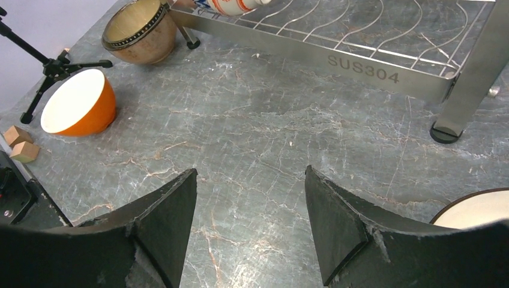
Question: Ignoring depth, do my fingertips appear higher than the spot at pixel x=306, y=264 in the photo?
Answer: yes

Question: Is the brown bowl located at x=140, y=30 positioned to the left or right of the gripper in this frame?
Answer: left

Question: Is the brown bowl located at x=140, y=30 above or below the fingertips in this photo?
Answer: above

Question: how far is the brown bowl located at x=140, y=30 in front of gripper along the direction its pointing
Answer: 0.293 metres

